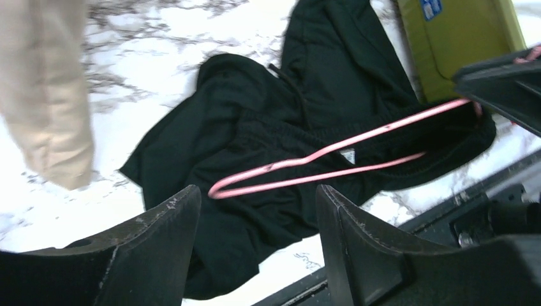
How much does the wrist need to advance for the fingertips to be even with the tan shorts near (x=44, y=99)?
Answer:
6.6 cm
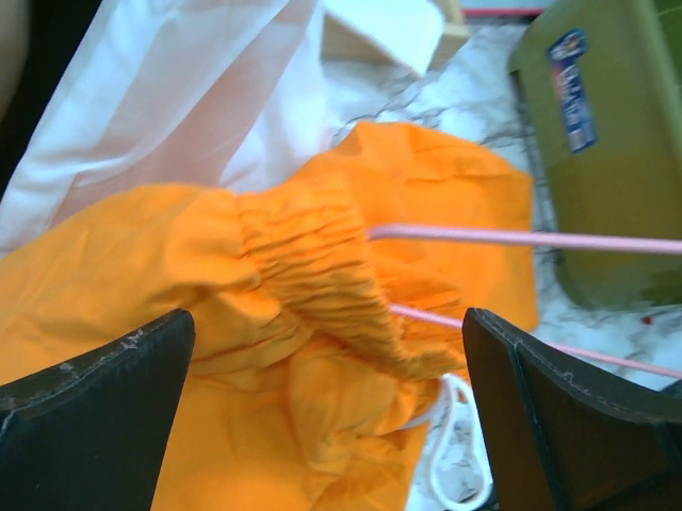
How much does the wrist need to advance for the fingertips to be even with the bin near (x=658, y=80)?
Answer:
26.9 cm
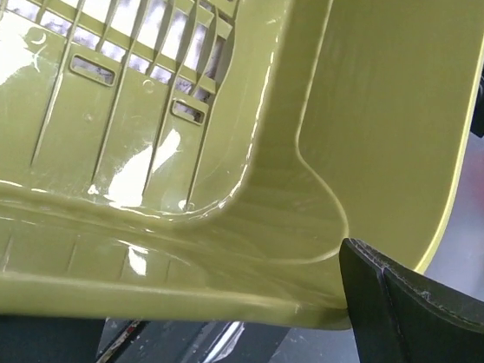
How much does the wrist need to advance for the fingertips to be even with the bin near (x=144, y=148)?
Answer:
9.9 cm
